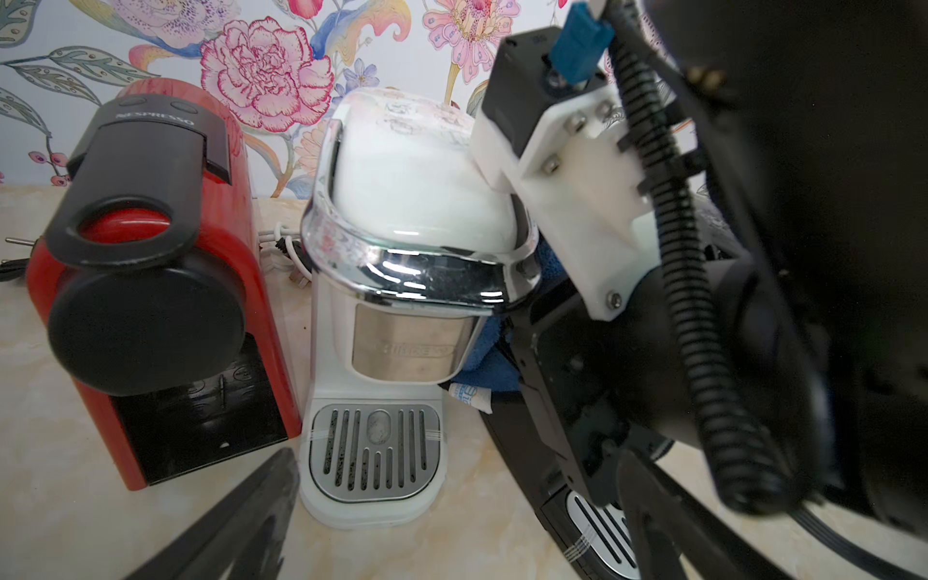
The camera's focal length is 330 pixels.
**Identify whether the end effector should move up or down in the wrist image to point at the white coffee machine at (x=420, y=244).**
up

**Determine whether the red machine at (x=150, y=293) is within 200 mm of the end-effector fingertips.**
yes

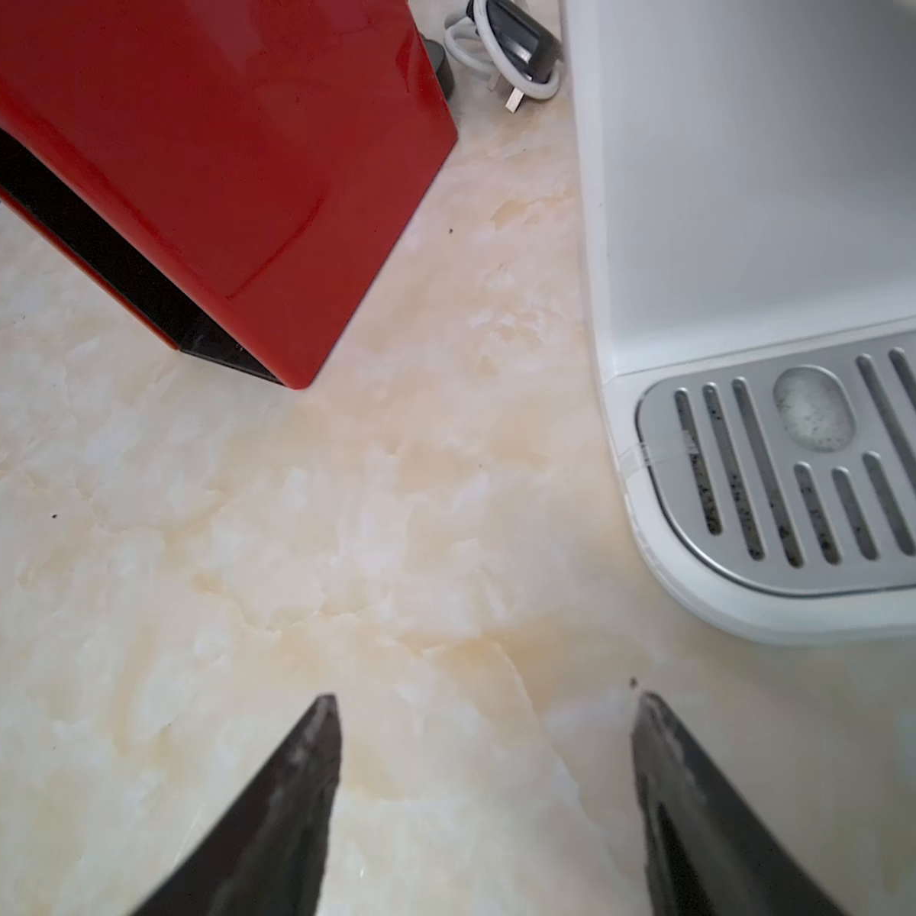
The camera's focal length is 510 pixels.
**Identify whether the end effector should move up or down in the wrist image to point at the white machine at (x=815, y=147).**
up

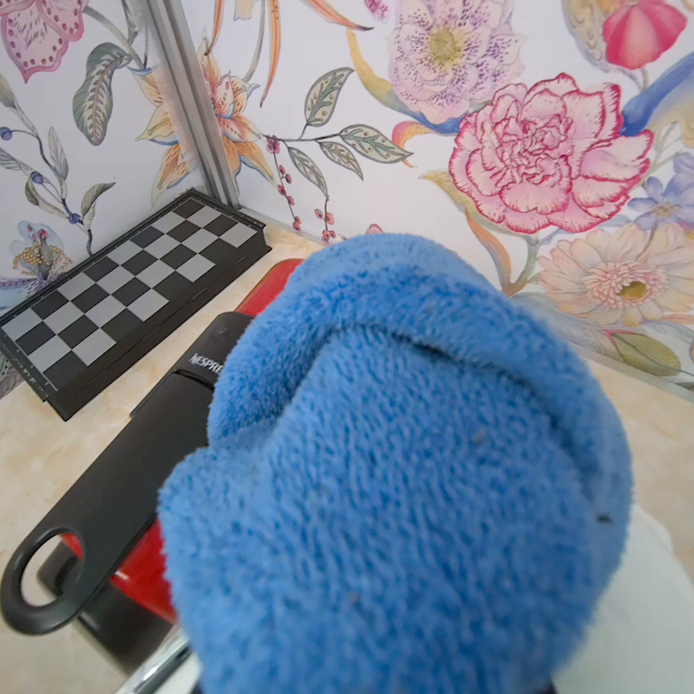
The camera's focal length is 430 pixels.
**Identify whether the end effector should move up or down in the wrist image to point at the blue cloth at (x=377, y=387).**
up

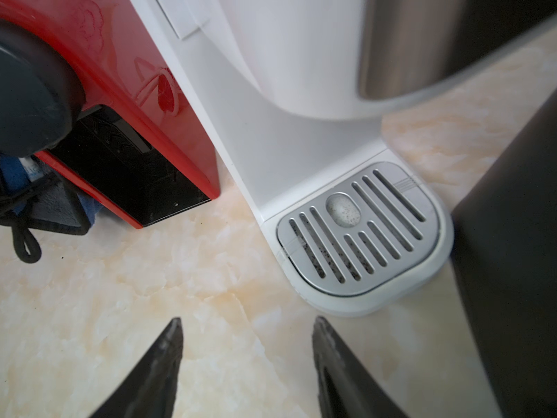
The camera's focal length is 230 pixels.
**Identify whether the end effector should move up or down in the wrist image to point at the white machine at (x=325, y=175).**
up

